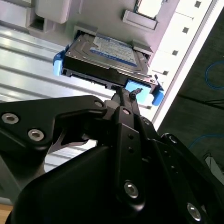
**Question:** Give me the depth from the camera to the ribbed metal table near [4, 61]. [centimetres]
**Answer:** 34.0 centimetres

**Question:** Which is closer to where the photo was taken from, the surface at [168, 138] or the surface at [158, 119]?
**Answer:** the surface at [168, 138]

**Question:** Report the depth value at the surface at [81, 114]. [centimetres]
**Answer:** 10.2 centimetres

